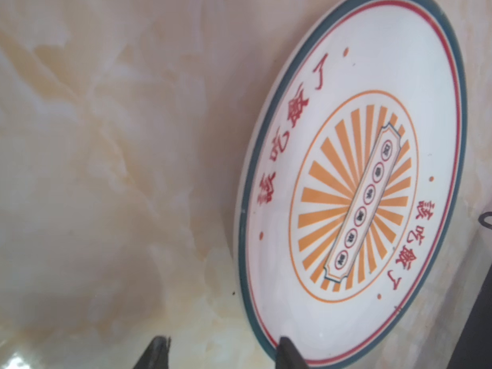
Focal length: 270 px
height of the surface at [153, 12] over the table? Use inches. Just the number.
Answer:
0.0
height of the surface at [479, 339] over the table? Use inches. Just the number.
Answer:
1.4
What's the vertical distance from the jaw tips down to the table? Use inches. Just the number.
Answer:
0.9
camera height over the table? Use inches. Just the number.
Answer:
3.6
